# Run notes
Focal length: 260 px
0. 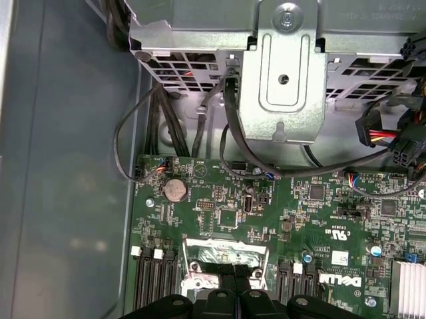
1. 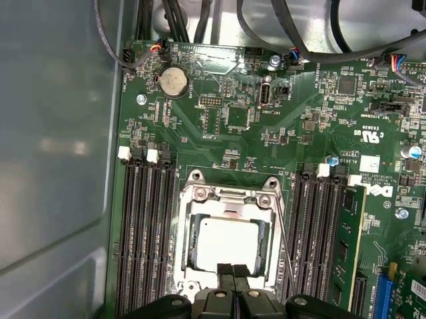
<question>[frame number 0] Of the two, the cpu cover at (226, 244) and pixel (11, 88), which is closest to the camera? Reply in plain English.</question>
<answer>Between pixel (11, 88) and the cpu cover at (226, 244), the nearer to the camera turns out to be pixel (11, 88).</answer>
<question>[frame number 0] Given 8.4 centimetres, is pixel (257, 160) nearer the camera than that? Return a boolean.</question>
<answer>false</answer>
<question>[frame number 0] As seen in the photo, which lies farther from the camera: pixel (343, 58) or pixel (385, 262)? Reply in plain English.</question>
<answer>Between pixel (343, 58) and pixel (385, 262), the more distant from the lens is pixel (385, 262).</answer>
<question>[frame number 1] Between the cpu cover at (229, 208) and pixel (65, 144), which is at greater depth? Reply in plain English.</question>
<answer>In terms of distance to the camera, between the cpu cover at (229, 208) and pixel (65, 144) the larger belongs to the cpu cover at (229, 208).</answer>
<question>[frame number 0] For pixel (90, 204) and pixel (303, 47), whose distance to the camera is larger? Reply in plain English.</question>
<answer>Out of pixel (90, 204) and pixel (303, 47), the one further from the camera is pixel (90, 204).</answer>
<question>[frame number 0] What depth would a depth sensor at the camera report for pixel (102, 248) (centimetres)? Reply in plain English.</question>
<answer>Pixel (102, 248) sits 20.1 centimetres from the camera.</answer>
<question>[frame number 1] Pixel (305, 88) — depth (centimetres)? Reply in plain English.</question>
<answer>Pixel (305, 88) appears at a camera distance of 18.7 centimetres.</answer>
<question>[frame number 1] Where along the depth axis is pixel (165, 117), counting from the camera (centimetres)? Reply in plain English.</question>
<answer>The depth at pixel (165, 117) is 19.5 centimetres.</answer>
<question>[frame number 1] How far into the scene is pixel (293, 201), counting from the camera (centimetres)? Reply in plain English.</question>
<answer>The depth at pixel (293, 201) is 18.9 centimetres.</answer>
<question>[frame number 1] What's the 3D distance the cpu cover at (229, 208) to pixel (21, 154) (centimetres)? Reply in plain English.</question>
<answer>The distance of the cpu cover at (229, 208) from pixel (21, 154) is about 12.6 centimetres.</answer>
